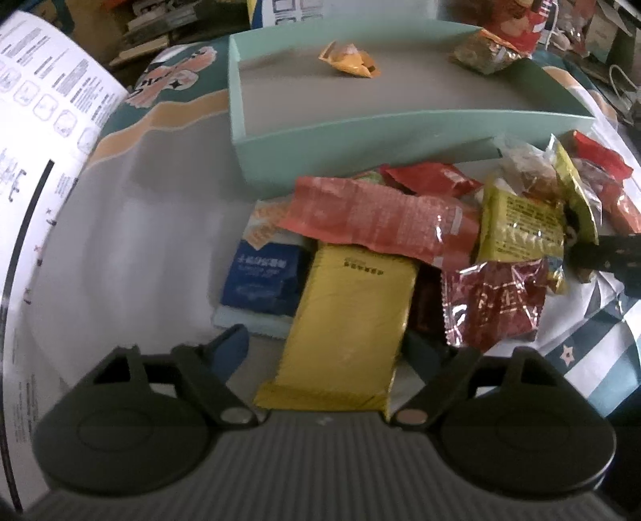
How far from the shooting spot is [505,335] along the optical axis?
14.6cm

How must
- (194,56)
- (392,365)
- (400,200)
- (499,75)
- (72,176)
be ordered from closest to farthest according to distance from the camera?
(392,365), (400,200), (72,176), (499,75), (194,56)

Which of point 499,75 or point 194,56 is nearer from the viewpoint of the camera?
point 499,75

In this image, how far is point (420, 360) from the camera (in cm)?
12.2

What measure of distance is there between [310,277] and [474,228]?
0.11 meters

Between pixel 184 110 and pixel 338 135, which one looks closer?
pixel 338 135

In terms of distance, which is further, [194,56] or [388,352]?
[194,56]

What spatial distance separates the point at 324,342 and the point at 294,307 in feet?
0.10

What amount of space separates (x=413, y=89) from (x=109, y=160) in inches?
13.99

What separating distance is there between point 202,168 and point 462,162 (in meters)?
0.23

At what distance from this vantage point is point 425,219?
176 mm

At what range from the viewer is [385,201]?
179 mm

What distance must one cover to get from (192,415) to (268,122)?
26.5cm

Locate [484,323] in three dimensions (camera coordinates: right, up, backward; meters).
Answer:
(0.092, -0.038, -0.149)

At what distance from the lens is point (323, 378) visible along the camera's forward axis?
0.461 feet

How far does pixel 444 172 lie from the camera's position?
0.20m

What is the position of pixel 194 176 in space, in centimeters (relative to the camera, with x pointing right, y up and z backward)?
(-11.1, 6.9, -23.3)

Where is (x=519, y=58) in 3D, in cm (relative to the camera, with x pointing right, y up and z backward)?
(27.0, 27.3, -27.4)

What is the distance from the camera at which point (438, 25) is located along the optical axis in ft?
1.02

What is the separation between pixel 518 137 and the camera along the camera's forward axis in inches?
8.55

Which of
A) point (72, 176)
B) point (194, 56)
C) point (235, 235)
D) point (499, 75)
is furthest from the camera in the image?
point (194, 56)

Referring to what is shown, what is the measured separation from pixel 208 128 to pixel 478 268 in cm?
27.2

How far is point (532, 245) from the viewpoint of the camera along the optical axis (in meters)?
0.17
